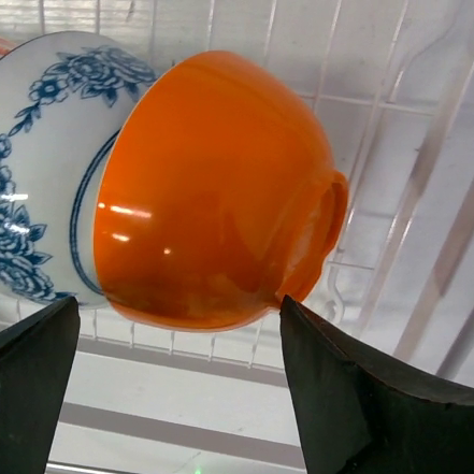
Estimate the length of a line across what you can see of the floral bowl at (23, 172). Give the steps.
Actual size ≈ 10.1 cm
Edges: (11, 296), (69, 31)
Size in the image = sqrt((69 - 11)^2 + (296 - 31)^2) = 271 px
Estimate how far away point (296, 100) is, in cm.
14.8
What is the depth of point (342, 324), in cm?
30.1
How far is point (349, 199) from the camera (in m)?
0.26
